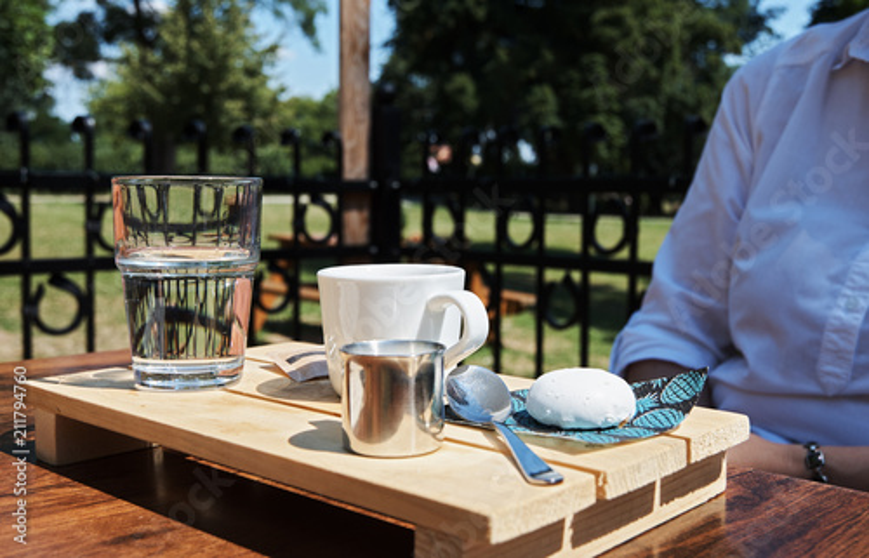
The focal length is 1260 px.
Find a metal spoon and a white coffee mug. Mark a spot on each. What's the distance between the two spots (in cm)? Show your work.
Metal spoon: pixel (494, 411), depth: about 61.8 cm
White coffee mug: pixel (398, 310), depth: about 63.1 cm
Gap across the image: about 6.8 cm
Depth gap = 63.1 - 61.8 = 1.3 cm
Total distance = sqrt(gap across the image^2 + depth gap^2) = sqrt(6.8^2 + 1.3^2) = 6.9 cm
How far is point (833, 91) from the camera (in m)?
0.96
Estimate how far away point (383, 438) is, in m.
0.55
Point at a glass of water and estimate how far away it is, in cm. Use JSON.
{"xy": [186, 275], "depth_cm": 67.7}
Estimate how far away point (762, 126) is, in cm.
98.0
